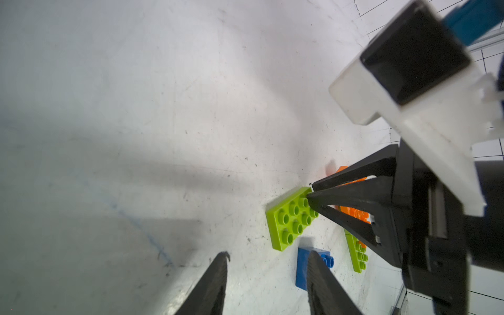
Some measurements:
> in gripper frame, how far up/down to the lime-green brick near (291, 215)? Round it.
down 0.03 meters
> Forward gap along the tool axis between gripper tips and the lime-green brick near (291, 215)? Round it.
0.06 meters
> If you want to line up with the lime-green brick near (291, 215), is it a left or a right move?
right
